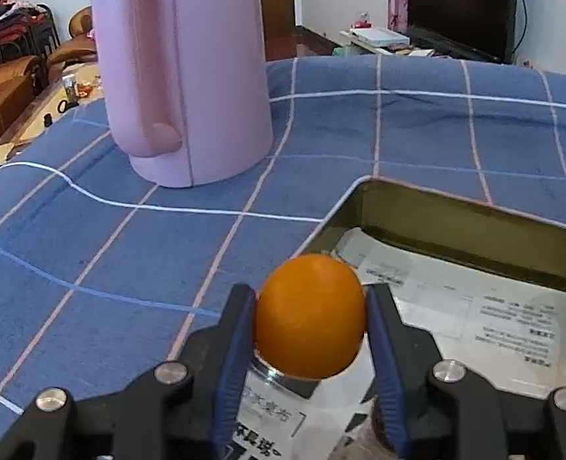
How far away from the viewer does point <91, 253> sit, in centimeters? 25.6 cm or so.
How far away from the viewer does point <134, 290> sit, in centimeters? About 23.1 cm from the camera.
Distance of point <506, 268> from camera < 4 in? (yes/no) No.
